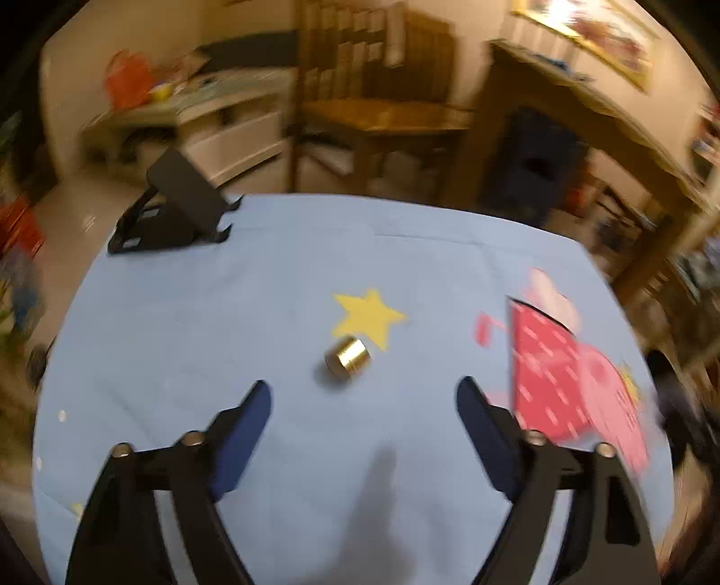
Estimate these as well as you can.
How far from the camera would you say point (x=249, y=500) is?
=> It's 0.108 metres away.
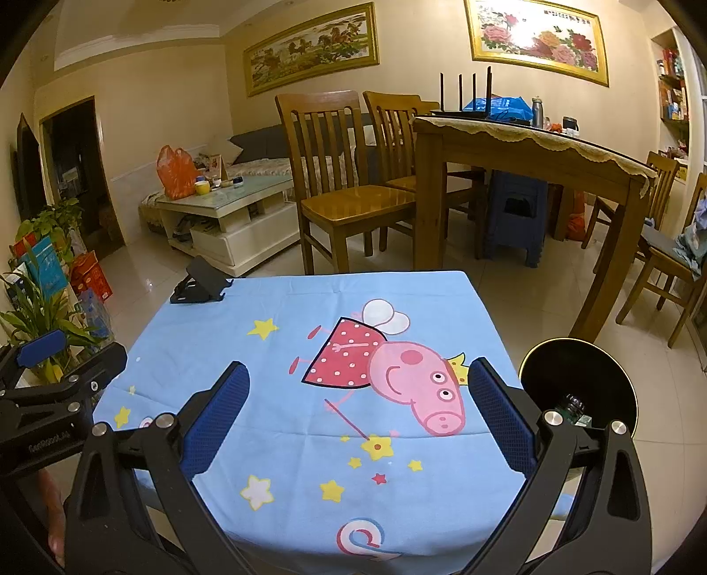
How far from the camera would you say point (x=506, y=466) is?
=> It's 0.199 metres away.
